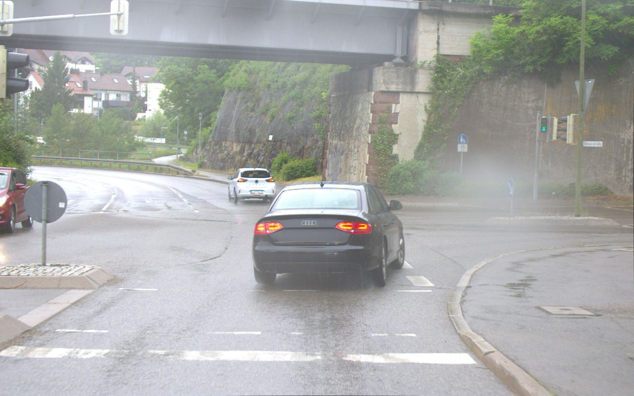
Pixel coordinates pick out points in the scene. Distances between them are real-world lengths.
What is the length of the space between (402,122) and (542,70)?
6.31m

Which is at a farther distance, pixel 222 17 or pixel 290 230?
pixel 222 17

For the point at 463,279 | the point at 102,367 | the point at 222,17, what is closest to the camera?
the point at 102,367

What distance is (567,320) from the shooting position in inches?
473

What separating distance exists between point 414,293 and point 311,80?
5494cm

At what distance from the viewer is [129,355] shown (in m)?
9.34

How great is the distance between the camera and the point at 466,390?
829 centimetres

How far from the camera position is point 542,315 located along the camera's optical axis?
12.3 meters

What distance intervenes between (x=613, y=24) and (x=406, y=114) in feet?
31.7

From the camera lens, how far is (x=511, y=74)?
152 feet

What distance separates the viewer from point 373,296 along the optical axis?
14.1 meters

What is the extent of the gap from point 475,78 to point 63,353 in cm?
3943

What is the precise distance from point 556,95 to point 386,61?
9.78 metres

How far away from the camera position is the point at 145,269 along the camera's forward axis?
17.5 meters

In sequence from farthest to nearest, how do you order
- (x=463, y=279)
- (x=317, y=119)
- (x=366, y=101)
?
(x=317, y=119) > (x=366, y=101) > (x=463, y=279)

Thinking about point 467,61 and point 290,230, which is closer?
point 290,230

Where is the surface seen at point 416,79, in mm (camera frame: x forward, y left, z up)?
(47942, -4327, 4834)

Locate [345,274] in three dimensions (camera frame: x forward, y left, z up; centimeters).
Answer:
(1405, -38, -99)

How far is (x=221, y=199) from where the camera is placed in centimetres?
1410

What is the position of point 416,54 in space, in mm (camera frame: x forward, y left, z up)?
(49043, -4426, 6021)

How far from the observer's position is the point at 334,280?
14.1 m

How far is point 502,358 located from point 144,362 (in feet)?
9.48

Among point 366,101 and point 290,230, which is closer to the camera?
point 290,230
